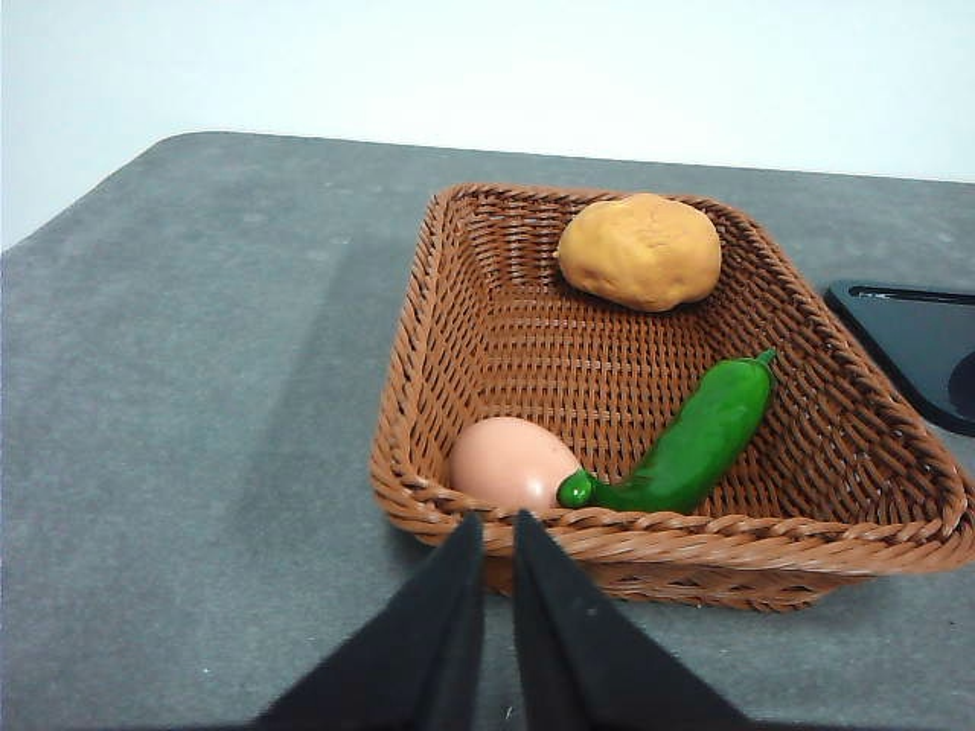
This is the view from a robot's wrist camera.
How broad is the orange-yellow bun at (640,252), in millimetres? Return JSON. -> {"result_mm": 65}
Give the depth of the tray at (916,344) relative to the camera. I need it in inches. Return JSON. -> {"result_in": 16.9}
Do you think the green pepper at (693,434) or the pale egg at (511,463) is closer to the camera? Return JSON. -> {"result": "pale egg"}
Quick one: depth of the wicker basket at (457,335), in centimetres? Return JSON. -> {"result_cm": 33.4}
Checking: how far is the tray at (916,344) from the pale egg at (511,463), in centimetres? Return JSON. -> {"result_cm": 31.9}
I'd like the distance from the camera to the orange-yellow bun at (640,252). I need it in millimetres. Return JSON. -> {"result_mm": 378}
